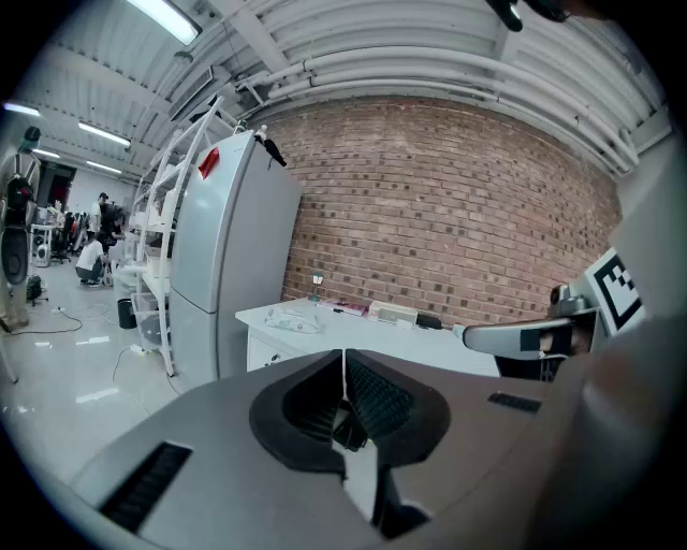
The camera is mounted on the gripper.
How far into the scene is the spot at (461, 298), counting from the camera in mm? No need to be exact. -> Estimated at 844 mm.
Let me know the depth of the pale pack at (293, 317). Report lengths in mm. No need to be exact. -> I'd say 537 mm.
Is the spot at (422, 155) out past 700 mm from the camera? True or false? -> True.
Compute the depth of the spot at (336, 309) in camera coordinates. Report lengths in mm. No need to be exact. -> 849 mm, roughly.
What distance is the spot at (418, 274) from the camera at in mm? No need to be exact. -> I'd say 920 mm.
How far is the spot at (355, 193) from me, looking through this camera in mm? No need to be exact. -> About 1035 mm from the camera.
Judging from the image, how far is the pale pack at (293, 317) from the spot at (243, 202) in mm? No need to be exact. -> They're about 570 mm apart.
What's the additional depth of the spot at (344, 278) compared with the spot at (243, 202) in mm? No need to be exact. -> The spot at (344, 278) is farther by 398 mm.
